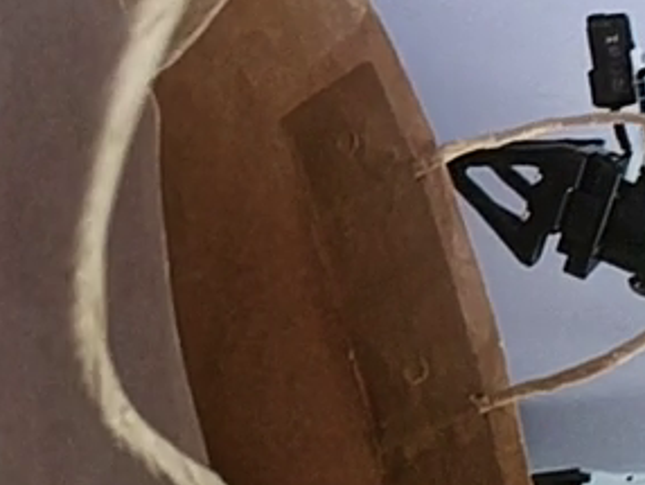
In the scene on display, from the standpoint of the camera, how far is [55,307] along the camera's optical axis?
0.141 m

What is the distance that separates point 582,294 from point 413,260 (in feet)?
2.189

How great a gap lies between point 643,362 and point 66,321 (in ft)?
2.544

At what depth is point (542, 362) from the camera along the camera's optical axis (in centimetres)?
84.9

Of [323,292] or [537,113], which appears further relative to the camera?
[537,113]

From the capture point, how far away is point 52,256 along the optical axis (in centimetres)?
14.2

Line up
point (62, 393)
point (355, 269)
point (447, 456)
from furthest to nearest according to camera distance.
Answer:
point (355, 269), point (447, 456), point (62, 393)

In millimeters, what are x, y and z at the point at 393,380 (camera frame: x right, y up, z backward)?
(20, -38, -211)

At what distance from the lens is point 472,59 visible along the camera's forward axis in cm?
87.6

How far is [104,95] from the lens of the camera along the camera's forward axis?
137 mm

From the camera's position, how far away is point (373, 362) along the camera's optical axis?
0.704ft

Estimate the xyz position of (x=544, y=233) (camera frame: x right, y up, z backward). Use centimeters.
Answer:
(11.9, 0.4, -39.7)

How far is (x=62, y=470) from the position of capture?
13.6 centimetres

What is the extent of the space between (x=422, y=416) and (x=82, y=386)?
103 millimetres

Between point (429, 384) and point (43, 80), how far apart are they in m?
0.127

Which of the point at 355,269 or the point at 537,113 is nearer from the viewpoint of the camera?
the point at 355,269

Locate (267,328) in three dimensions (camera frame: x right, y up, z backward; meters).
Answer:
(-0.017, -0.026, -0.230)

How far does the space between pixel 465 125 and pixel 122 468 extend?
80.7 cm

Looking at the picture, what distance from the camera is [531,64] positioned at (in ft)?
2.751

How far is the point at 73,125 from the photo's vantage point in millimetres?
142

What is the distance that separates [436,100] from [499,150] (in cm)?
51.0

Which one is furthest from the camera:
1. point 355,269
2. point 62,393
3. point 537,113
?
point 537,113
